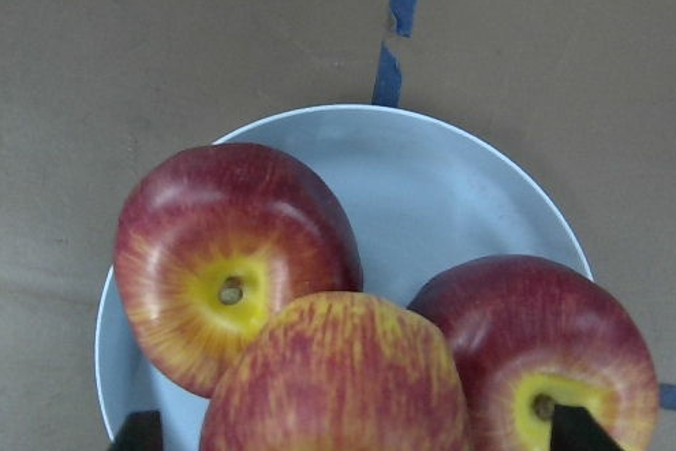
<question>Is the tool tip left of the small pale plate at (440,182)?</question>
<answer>Yes.</answer>
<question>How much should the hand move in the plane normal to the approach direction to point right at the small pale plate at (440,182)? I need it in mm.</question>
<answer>Go 36 millimetres right and 55 millimetres up.</answer>
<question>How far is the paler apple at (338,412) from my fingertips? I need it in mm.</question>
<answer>Looks like 44 millimetres.</answer>
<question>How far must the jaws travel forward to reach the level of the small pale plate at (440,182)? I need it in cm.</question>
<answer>Approximately 7.7 centimetres.</answer>
